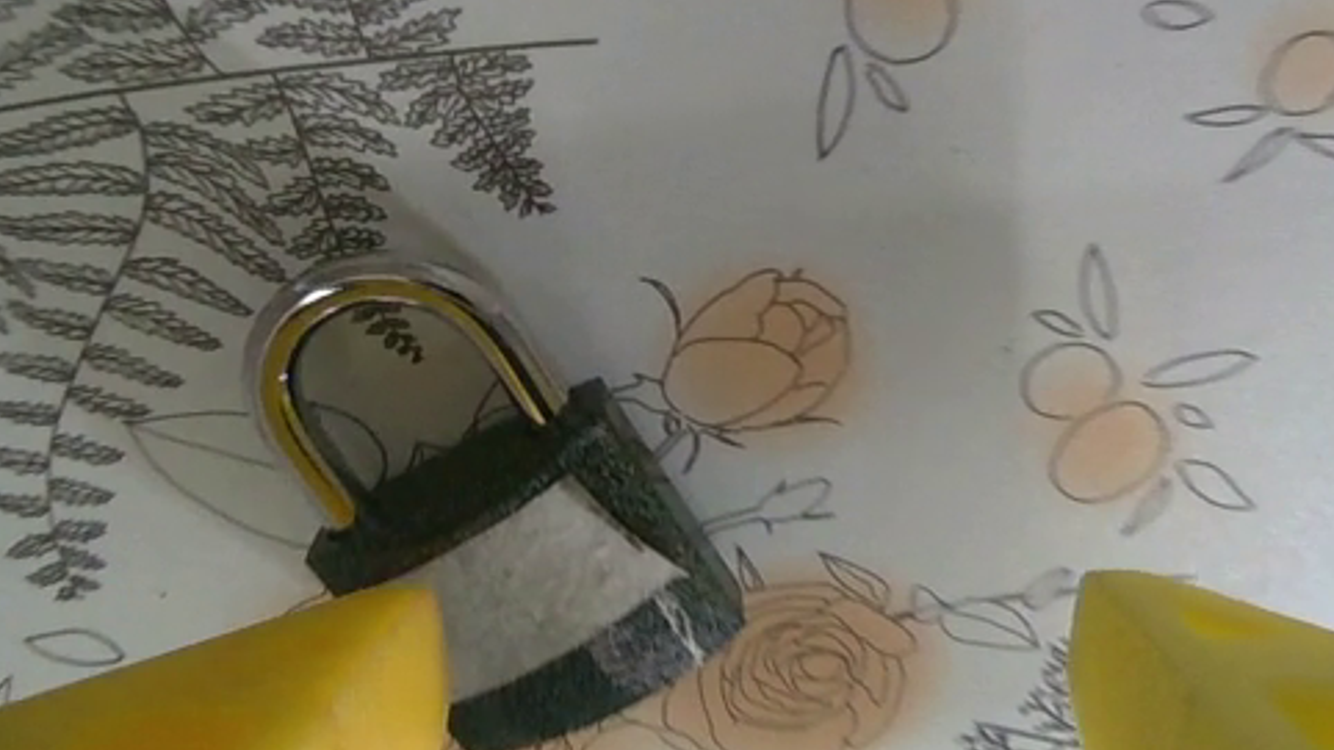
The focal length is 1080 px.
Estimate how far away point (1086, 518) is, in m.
0.12
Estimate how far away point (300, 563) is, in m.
0.11
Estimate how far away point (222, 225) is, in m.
0.10
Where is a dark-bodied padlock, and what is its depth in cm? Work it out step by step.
Position in the image: (579, 582)
Endpoints: (313, 268), (618, 707)
Apparent size = sqrt((618 - 313)^2 + (707 - 268)^2) = 535 px
True size ≈ 5.1 cm
Distance from the camera = focal length * true size / apparent size = 1080 * 5.1 / 535 = 10.3 cm
